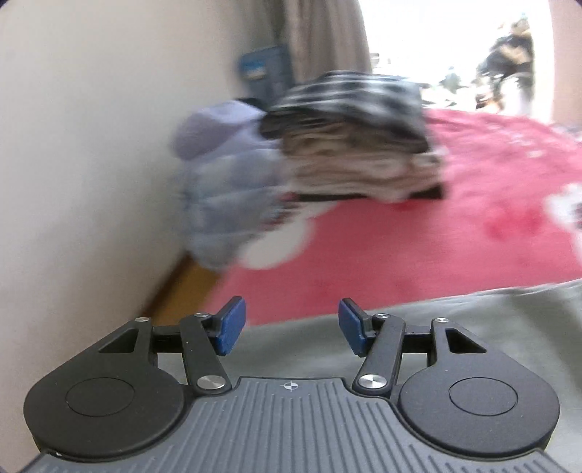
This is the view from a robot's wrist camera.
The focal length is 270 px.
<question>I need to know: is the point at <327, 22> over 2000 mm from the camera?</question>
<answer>Nope.</answer>
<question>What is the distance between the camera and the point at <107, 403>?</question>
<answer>It's about 45 mm away.</answer>
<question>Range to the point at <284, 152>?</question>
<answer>366 mm or so.</answer>
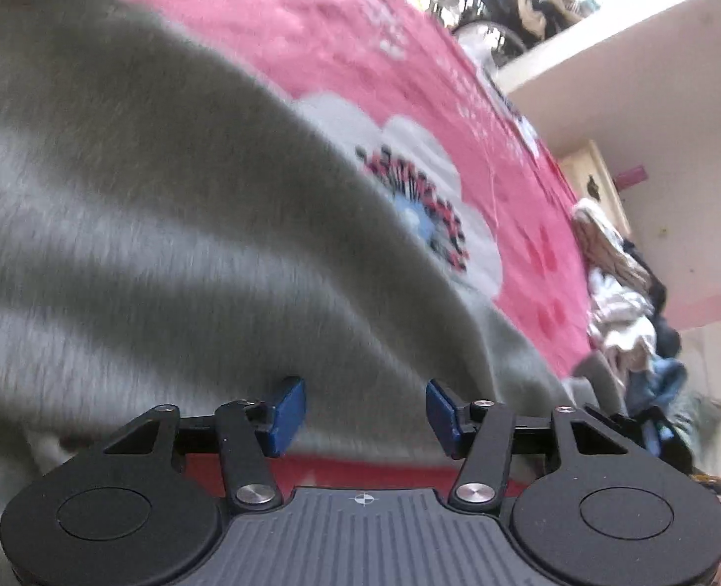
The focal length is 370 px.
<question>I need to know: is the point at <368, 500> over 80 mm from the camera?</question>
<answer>Nope.</answer>
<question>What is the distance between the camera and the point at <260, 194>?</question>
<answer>It's about 156 mm away.</answer>
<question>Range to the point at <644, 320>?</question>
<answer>518 mm or so.</answer>
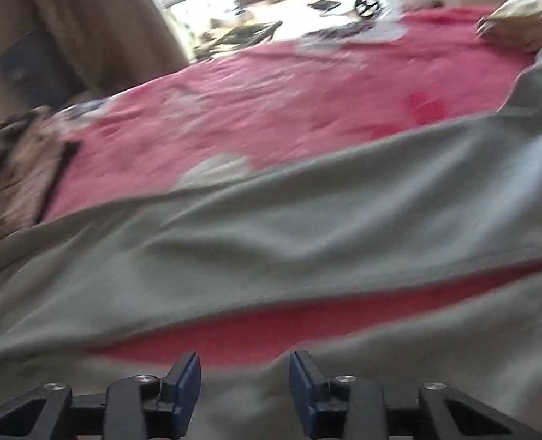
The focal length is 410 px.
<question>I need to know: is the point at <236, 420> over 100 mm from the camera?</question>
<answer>Yep.</answer>
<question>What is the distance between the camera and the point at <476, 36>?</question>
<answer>It's about 541 mm away.</answer>
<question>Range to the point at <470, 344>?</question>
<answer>238 mm or so.</answer>
